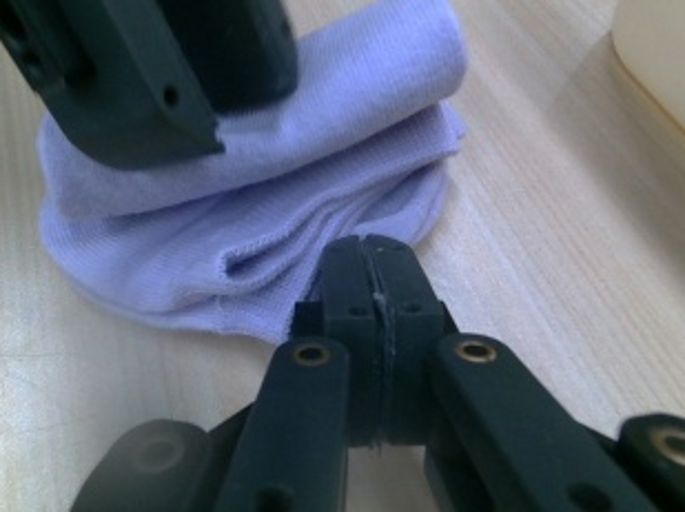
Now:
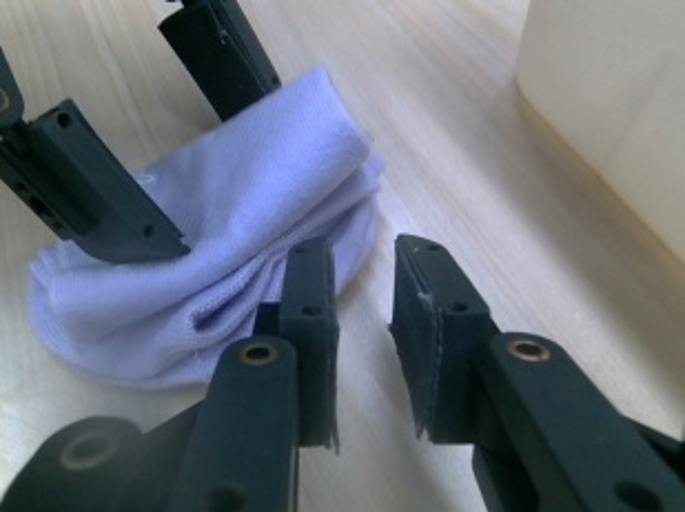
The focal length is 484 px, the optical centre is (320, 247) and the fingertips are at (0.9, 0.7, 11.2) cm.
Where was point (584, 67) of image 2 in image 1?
out of view
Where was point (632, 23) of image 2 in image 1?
out of view
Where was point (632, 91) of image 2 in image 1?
out of view
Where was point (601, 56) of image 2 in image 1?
out of view
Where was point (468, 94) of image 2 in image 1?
[551, 52]
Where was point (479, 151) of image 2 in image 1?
[562, 118]
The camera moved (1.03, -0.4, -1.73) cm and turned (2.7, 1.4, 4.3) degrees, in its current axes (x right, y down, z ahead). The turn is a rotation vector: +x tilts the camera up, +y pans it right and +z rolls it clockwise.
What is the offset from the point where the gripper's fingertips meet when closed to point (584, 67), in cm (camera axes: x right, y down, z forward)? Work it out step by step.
Match in image 1: out of view, so can't triangulate
Depth by eye: about 12.5 cm
Right of the camera = (x - centre x) * depth / focal length = (584 - 320) * 12.5 / 484 = 6.8 cm
Down from the camera = (y - centre y) * depth / focal length = (67 - 247) * 12.5 / 484 = -4.6 cm
From the fingertips = (right, down, depth) - fingertips = (6.8, -4.6, 12.5) - (0.9, 0.7, 11.2) = (5.9, -5.3, 1.3) cm
If I closed now, would that point be between the fingertips? no
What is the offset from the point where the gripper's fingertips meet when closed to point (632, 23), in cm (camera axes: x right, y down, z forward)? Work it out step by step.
Match in image 1: out of view, so can't triangulate
Depth by eye: about 10.6 cm
Right of the camera = (x - centre x) * depth / focal length = (632 - 320) * 10.6 / 484 = 6.8 cm
Down from the camera = (y - centre y) * depth / focal length = (23 - 247) * 10.6 / 484 = -4.9 cm
From the fingertips = (right, down, depth) - fingertips = (6.8, -4.9, 10.6) - (0.9, 0.7, 11.2) = (5.9, -5.6, -0.6) cm
If I closed now, would that point be between the fingertips? no
